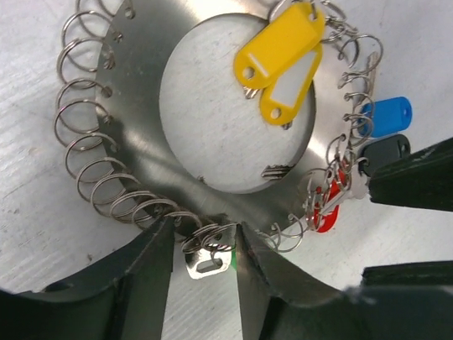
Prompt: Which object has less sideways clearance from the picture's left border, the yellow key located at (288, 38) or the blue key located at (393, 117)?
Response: the yellow key

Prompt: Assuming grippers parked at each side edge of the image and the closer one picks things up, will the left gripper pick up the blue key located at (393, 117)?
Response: no

